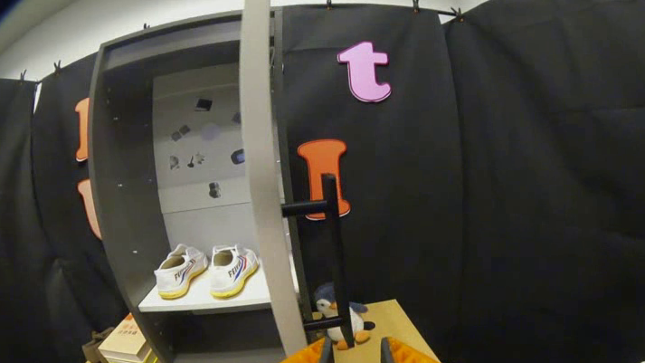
Question: Now determine: the shoe cabinet at x=129, y=180 or the light shelf at x=211, y=302, which is farther from the camera?
Answer: The shoe cabinet

Question: how far past point x=154, y=296 is point x=468, y=81, depth-wise
Answer: 54.4cm

Question: Depth of point x=147, y=81 from the viewer?
Answer: 69.2cm

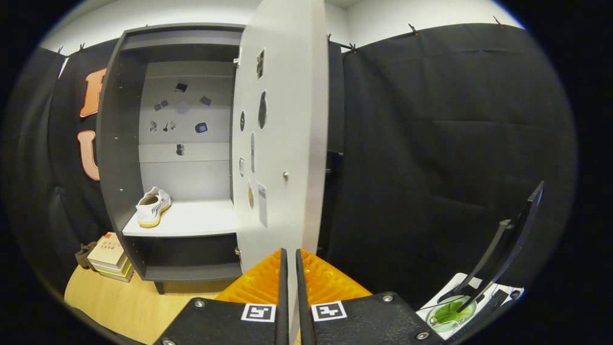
Question: Now determine: the shoe cabinet at x=125, y=124 or the cabinet door at x=281, y=124, which is farther from the camera?
Answer: The shoe cabinet

Question: how far past point x=220, y=138 is point x=375, y=33, depth-wise
Answer: 39.8cm

Question: Depth of point x=138, y=108 from the viewer?
Answer: 48.1cm

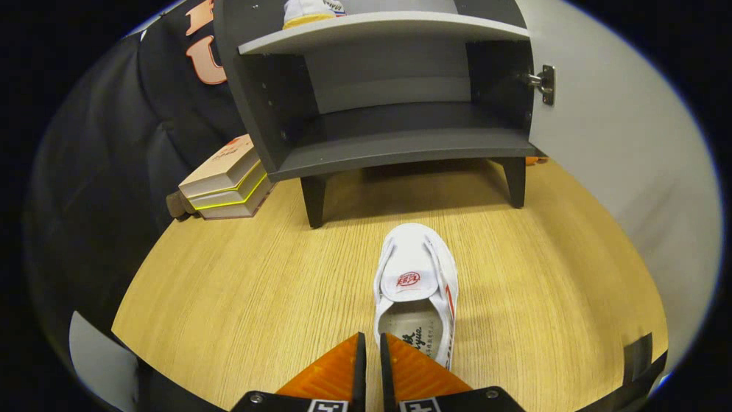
Question: Now determine: point x=371, y=312 or point x=353, y=341, which is farther from the camera?
Answer: Point x=371, y=312

Question: Depth of the wooden floor at x=244, y=288 from the viewer?
Answer: 28.7cm

